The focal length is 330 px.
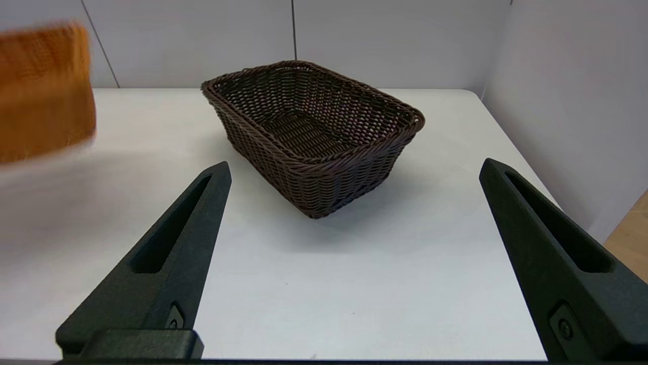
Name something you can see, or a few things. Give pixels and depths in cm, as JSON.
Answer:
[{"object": "dark brown basket", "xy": [314, 127], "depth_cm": 52.7}, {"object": "orange basket", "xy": [46, 91], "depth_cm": 29.3}]

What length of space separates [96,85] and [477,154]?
2.529 ft

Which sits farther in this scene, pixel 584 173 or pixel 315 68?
pixel 315 68

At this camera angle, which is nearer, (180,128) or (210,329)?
(210,329)

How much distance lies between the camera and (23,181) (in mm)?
449

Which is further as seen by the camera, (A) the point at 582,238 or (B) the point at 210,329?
(B) the point at 210,329

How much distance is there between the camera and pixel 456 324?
27.3cm

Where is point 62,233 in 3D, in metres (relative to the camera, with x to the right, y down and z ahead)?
(-0.298, 0.055, 0.368)

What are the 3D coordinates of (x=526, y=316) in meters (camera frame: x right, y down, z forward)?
(0.172, 0.112, 0.276)

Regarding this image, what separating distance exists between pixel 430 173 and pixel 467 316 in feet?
0.69

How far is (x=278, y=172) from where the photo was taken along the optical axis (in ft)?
1.22

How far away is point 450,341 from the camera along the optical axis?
262mm

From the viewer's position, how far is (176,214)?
0.304 ft

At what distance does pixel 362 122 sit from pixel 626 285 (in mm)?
408

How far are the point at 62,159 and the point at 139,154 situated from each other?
0.11 metres

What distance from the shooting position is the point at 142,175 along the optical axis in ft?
1.50

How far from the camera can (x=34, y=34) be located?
0.37 meters

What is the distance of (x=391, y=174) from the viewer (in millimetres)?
445
